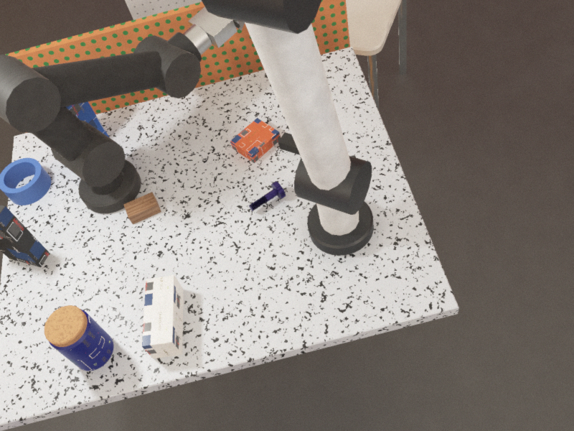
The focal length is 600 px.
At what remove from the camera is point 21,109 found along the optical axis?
1.034 metres

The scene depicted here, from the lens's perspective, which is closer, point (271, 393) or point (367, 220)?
point (367, 220)

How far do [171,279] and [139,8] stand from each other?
1.824 meters

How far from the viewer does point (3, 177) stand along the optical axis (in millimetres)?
1382

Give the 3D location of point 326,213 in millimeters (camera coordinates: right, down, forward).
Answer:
(73, -3, 1115)

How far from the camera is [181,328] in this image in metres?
1.135

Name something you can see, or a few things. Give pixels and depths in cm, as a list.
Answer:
- block [142, 207]: 129.3 cm
- bolt [269, 196]: 125.8 cm
- box [163, 317]: 110.0 cm

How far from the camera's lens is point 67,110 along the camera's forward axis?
115.6cm

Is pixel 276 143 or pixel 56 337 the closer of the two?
pixel 56 337

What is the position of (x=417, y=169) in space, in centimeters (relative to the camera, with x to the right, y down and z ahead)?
(46.3, -16.1, 213.7)

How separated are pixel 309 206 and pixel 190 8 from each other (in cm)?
57.4

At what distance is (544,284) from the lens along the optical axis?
1.824 metres

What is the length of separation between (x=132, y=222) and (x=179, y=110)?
1.100 ft

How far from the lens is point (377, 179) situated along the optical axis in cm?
126.8

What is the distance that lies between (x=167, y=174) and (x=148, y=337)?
0.427m

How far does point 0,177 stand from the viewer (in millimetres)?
1386

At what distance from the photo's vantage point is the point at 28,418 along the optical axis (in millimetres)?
1100

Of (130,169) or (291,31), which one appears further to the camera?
(130,169)
